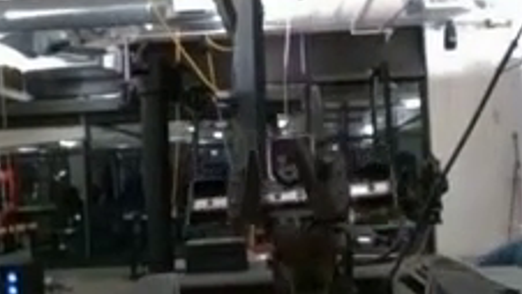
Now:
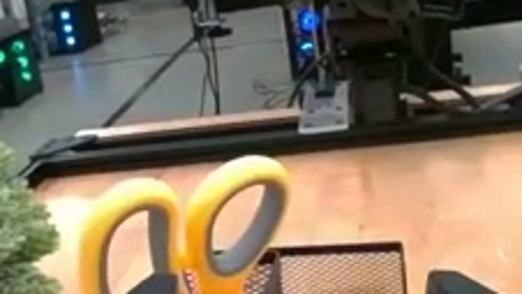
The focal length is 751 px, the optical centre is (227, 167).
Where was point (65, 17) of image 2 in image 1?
[12, 279]
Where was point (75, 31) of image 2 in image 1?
out of view
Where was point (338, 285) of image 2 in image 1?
out of view
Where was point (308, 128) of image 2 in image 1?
out of view
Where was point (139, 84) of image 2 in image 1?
out of view
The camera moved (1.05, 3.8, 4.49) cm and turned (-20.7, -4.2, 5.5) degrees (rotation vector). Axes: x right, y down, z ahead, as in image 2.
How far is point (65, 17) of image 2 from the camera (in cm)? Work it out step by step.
In image 1: (12, 279)
Lens distortion: small
Corrected for the turn = (12, 279) rotated by (20.7, 4.2, -5.5) degrees = (68, 23)
Disparity in y = 23 - 17 = 6 px, too small to triangulate
Depth by eye ≈ 559.2 cm
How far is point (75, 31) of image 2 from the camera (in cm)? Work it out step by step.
In image 1: out of view, so can't triangulate
Depth by eye ≈ 561.9 cm
